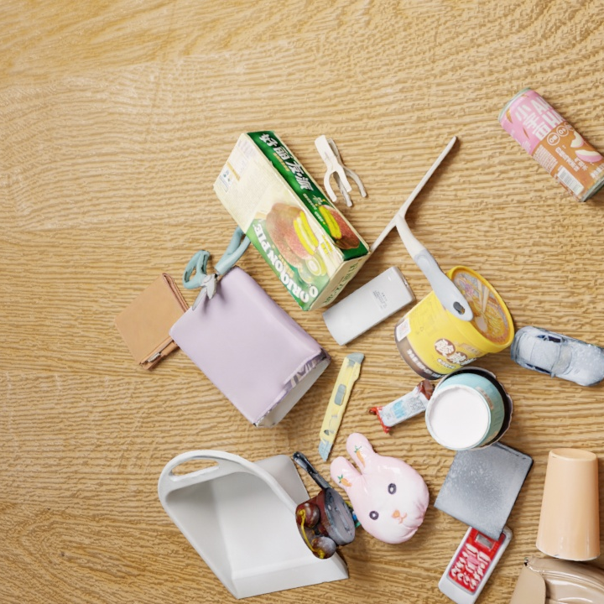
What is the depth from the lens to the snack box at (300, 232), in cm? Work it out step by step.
Edges: (234, 144), (345, 287)
Physical size across the view ≈ 24.9 cm
Size in the image = √((345 − 234)² + (287 − 144)²) = 181 px
Focal length ≈ 770 px
Depth = focal length × physical size / size in the image = 770 × 24.9 / 181 = 105.9 cm
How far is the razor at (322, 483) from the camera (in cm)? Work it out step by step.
Edges: (294, 452), (359, 523)
Physical size across the view ≈ 14.2 cm
Size in the image = √((359 − 294)² + (523 − 452)²) = 96 px
Depth = focal length × physical size / size in the image = 770 × 14.2 / 96 = 113.9 cm
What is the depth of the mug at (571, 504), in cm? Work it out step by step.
Edges: (579, 449), (567, 560)
Physical size across the view ≈ 13.9 cm
Size in the image = √((579 − 567)² + (560 − 449)²) = 112 px
Depth = focal length × physical size / size in the image = 770 × 13.9 / 112 = 95.6 cm
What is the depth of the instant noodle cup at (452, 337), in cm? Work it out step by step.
Edges: (496, 290), (415, 372)
Physical size across the view ≈ 14.7 cm
Size in the image = √((496 − 415)² + (372 − 290)²) = 115 px
Depth = focal length × physical size / size in the image = 770 × 14.7 / 115 = 98.4 cm
